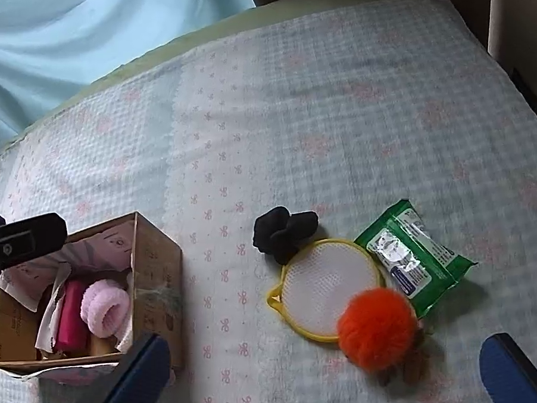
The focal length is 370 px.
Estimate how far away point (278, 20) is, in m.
0.646
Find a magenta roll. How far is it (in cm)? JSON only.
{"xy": [72, 316], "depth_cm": 41.6}
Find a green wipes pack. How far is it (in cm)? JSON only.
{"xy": [409, 258], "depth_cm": 34.9}
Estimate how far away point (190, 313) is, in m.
0.422
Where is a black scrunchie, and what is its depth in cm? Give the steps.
Position in the image: (284, 231)
Opposite edges: (260, 252), (301, 212)
Size in pixels = sqrt((301 - 260)^2 + (252 - 212)^2) = 57 px
True size ≈ 6.2 cm
Distance = focal length * true size / size in pixels = 370 * 6.2 / 57 = 40.2 cm
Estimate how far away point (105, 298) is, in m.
0.402
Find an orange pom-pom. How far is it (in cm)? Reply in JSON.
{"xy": [377, 324], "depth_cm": 29.6}
